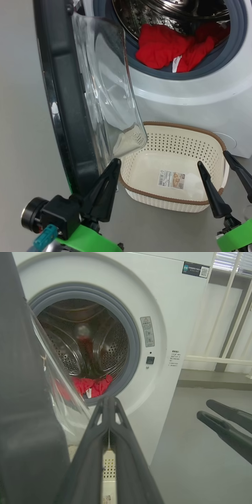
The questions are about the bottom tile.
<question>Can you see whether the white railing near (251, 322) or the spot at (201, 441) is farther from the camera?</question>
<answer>The white railing near (251, 322).</answer>
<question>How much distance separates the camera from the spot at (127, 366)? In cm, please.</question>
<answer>48.5 cm.</answer>
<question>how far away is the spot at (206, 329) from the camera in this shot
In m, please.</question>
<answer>1.439 m.</answer>
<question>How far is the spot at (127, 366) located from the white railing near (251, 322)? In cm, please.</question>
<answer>147.1 cm.</answer>
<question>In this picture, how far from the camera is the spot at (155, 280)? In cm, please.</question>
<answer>38.2 cm.</answer>
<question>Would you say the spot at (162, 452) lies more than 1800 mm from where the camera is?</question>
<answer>No.</answer>
